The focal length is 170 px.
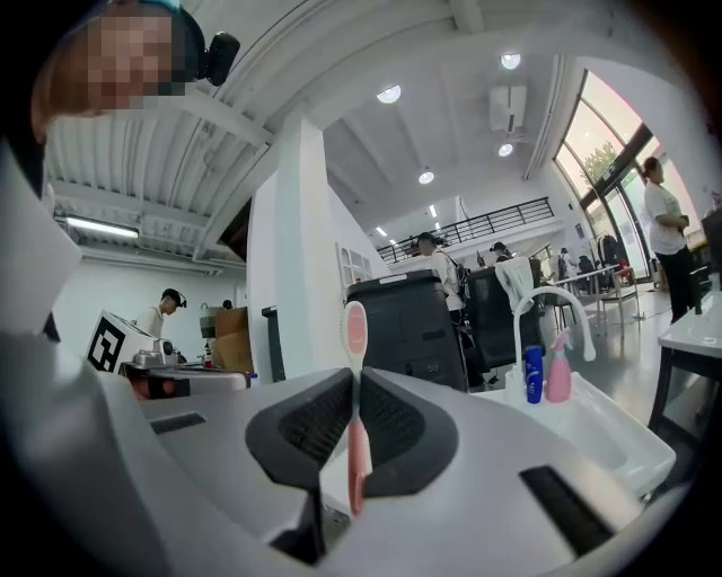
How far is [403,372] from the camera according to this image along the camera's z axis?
758 mm

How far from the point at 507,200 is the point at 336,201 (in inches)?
221.02

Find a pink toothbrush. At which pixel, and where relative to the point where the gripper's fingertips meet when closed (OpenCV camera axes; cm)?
(354, 337), offset (0.2, -1.9, 0.3)

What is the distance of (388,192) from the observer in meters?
6.079

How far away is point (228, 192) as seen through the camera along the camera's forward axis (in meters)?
1.473

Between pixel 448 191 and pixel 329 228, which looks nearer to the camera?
pixel 329 228

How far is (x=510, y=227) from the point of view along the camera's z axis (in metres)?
4.301

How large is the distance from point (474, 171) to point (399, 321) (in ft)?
22.236

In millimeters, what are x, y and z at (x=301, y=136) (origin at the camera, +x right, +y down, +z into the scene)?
(-379, -930, 829)

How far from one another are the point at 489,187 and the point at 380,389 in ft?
23.534

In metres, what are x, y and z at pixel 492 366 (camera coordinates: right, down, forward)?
(0.754, 0.472, 0.794)

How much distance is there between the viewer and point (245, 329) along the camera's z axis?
4.384ft

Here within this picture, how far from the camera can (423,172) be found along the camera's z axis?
495.0 cm

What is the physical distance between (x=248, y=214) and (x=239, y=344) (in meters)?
1.669

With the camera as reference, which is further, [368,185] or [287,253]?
[368,185]

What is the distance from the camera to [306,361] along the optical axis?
1.988ft

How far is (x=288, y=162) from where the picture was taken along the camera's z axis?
0.834m

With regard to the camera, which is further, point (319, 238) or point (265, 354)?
point (265, 354)
